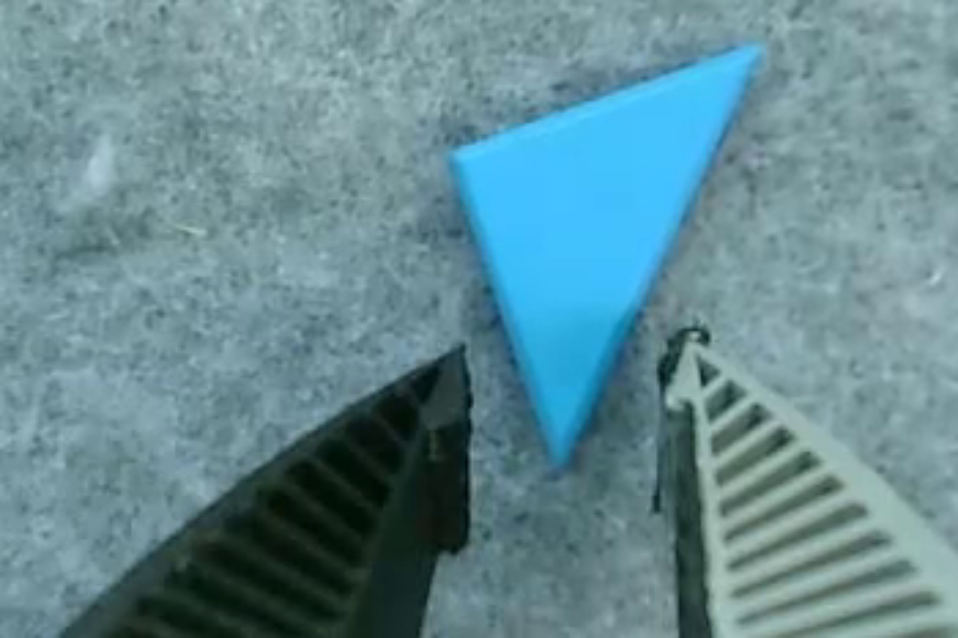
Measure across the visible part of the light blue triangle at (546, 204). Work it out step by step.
True span ≈ 2.4 cm
Endpoints: (453, 160), (661, 258)
Span in pixels = sqrt((661 - 453)^2 + (258 - 160)^2) = 230 px
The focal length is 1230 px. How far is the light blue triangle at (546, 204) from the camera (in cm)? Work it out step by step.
Depth = focal length * true span / span in pixels = 1230 * 2.4 / 230 = 12.8 cm
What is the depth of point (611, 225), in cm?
12.7
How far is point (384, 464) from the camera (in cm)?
11.5
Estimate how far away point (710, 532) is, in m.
0.097
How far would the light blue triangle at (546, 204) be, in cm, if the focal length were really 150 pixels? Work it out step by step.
Depth = focal length * true span / span in pixels = 150 * 2.4 / 230 = 1.6 cm
